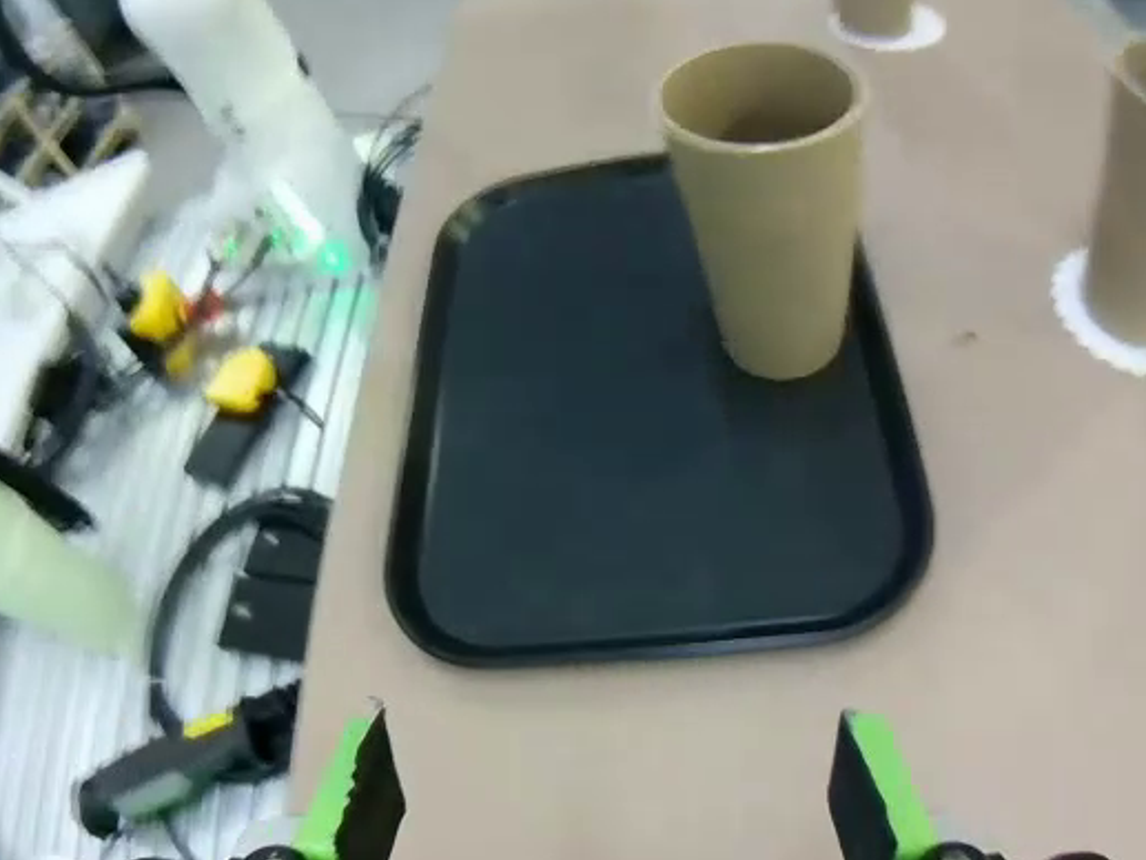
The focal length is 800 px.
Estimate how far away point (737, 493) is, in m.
0.382
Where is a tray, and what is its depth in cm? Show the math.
Position in the image: (615, 462)
Opposite edges: (410, 419), (904, 395)
Size in the image = sqrt((904 - 410)**2 + (419 - 395)**2) = 495 px
Actual size ~ 26.3 cm
Depth = focal length * actual size / size in the image = 800 * 26.3 / 495 = 42.5 cm
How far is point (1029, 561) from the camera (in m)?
0.334
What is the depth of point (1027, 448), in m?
0.360
